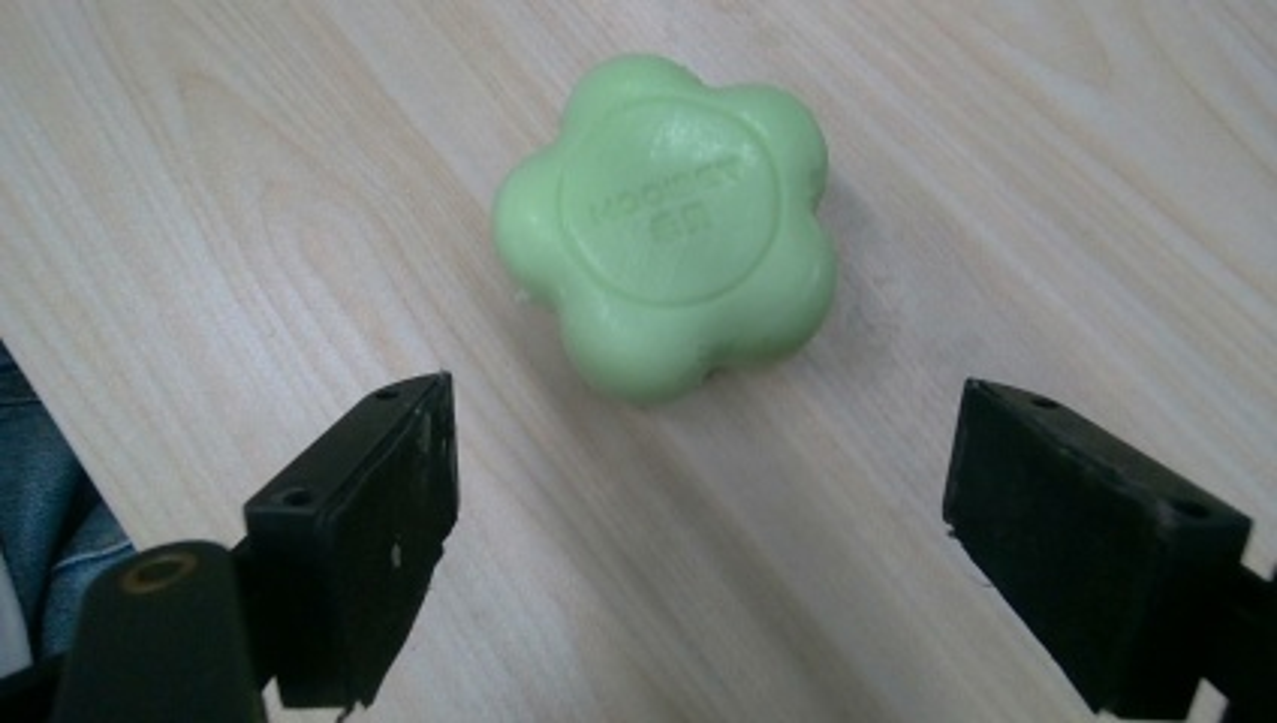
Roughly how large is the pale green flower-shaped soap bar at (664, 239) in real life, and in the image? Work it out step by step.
Real size ≈ 6.3 cm
Opposite edges: (664, 61), (664, 399)
Size in the image = 399 - 61 = 338 px
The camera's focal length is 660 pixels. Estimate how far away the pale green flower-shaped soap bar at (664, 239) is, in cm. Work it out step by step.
Depth = focal length × real size / size in the image = 660 × 6.3 / 338 = 12.3 cm
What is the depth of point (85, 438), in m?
0.15
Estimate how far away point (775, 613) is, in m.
0.14
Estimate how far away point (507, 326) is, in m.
0.15
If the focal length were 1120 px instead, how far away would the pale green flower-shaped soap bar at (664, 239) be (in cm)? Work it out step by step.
Depth = focal length × real size / size in the image = 1120 × 6.3 / 338 = 20.9 cm
